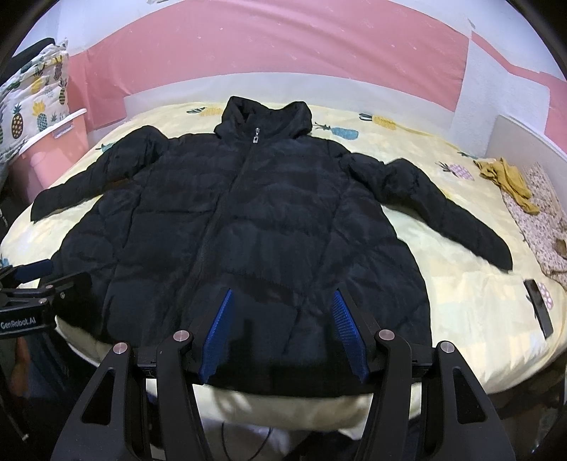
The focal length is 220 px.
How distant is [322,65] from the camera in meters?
0.684

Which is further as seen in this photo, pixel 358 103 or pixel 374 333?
pixel 358 103

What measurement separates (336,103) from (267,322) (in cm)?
94.8

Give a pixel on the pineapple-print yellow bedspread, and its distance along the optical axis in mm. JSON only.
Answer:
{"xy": [460, 283], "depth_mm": 237}

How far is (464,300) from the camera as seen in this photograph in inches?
8.48

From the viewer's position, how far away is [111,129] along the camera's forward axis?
2.995ft

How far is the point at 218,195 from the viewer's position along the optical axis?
293 mm

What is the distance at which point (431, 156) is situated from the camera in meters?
0.643

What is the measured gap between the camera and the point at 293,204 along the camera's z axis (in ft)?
0.954

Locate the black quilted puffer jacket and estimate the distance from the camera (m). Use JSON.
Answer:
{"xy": [248, 227], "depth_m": 0.246}

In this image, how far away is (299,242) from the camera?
23.9 cm

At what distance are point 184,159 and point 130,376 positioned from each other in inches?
15.28

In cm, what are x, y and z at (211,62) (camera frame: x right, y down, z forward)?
(-31.3, -78.3, 70.1)

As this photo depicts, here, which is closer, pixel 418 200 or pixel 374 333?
pixel 374 333

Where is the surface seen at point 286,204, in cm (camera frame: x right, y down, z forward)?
(0.7, -4.5, 28.8)

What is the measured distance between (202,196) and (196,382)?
0.267 m

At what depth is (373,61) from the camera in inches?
24.66

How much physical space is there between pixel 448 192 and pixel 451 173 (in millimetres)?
207

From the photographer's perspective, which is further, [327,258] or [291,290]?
[327,258]
